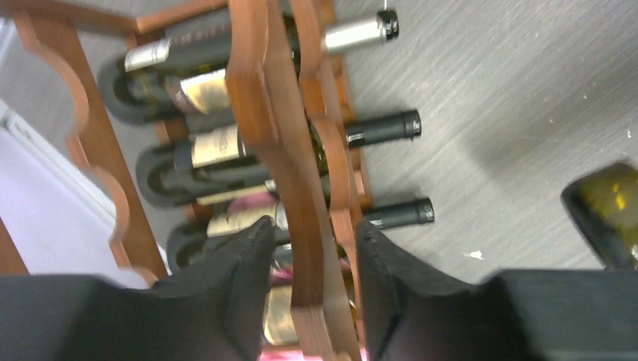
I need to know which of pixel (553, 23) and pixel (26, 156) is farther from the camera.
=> Looks like pixel (26, 156).
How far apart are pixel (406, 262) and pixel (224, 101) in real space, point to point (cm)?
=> Roughly 27.3 cm.
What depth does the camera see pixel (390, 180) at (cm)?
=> That's 37.9 cm.
